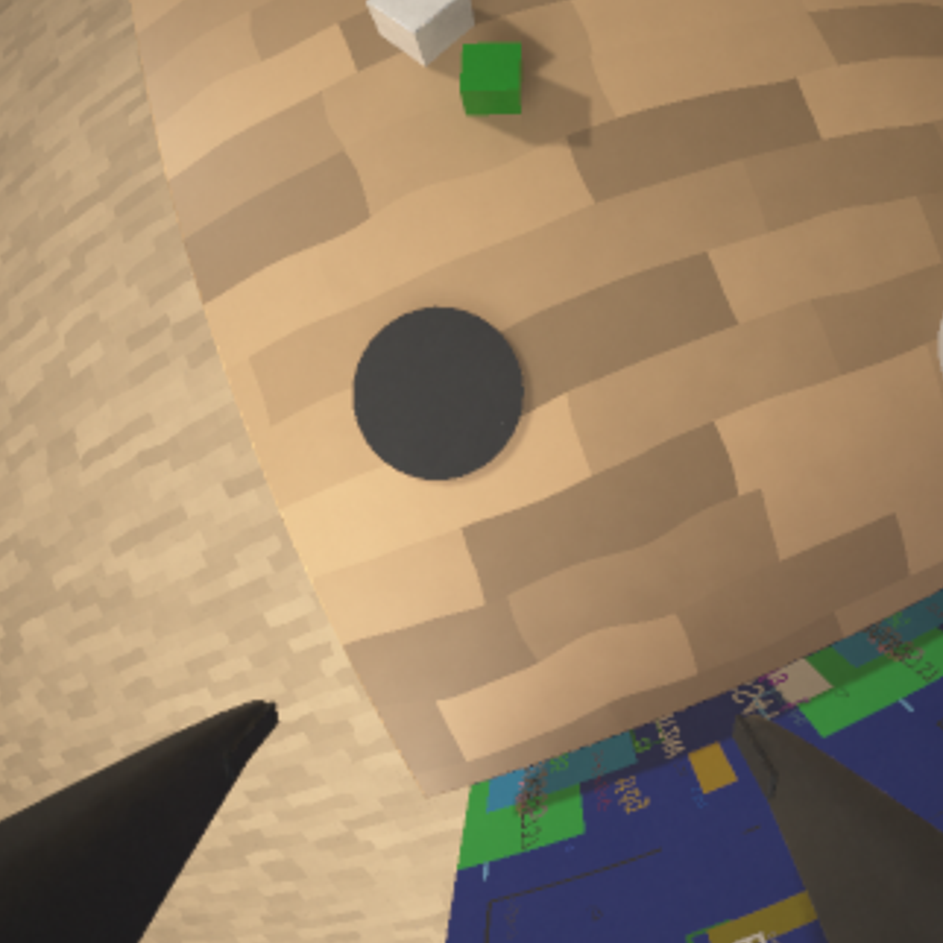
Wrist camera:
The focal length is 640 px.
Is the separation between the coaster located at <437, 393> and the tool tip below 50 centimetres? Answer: Yes.
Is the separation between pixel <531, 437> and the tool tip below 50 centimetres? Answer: Yes.
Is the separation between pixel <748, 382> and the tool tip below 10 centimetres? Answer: No.
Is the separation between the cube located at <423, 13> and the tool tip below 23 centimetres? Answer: No.
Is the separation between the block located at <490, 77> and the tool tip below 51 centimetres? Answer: Yes.
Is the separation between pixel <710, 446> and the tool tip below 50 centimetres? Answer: Yes.
